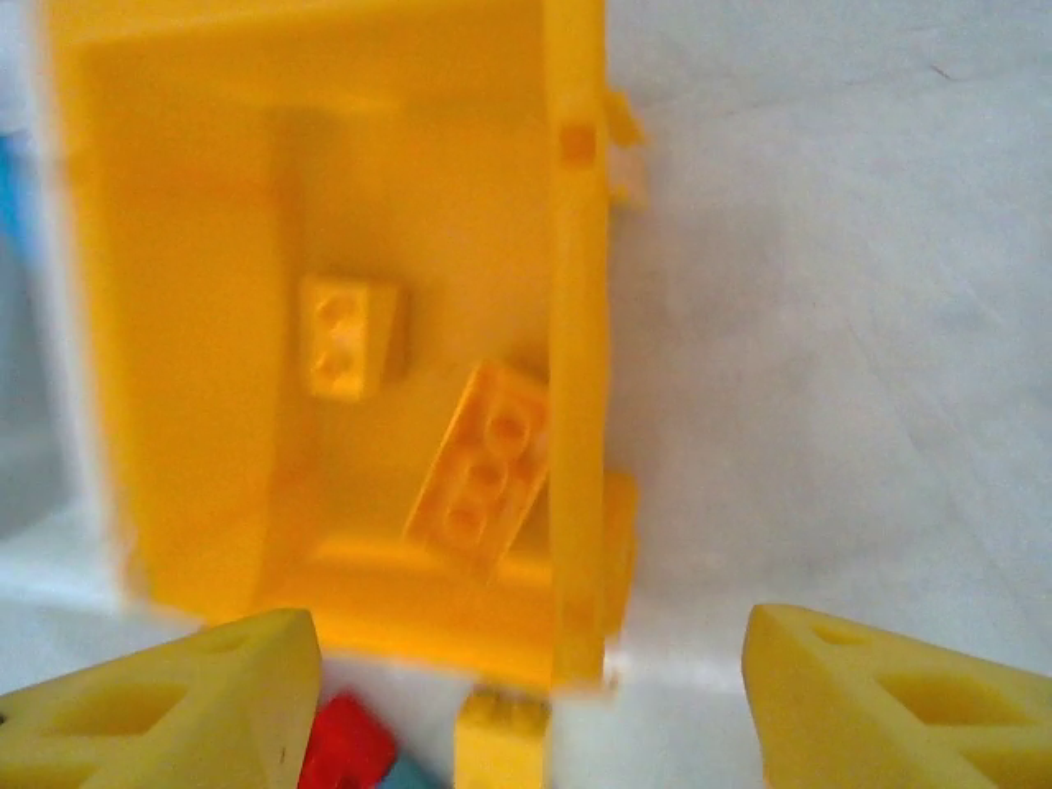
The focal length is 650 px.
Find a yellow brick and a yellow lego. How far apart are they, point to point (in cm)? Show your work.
Yellow brick: at (352, 316), depth ≈ 18.1 cm
Yellow lego: at (502, 730), depth ≈ 21.6 cm
Offset in the image plane ≈ 14.1 cm
Depth offset = 21.6 − 18.1 = 3.5 cm
Distance = √(offset in the image plane² + depth offset²) = √(14.1² + 3.5²) = 14.5 cm
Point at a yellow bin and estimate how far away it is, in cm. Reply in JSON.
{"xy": [260, 147], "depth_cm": 18.0}
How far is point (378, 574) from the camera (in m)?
0.20
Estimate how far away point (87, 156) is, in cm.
13.5
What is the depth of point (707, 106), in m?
0.17
